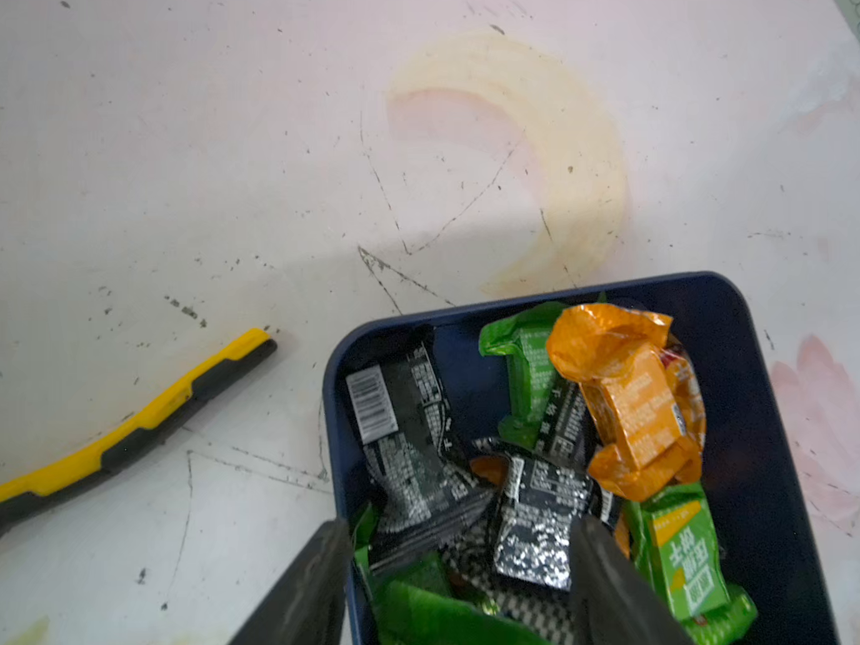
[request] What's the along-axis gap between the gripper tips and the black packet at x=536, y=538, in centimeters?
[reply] around 4.3 centimeters
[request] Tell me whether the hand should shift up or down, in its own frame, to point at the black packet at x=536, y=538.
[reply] down
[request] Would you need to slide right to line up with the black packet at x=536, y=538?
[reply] yes
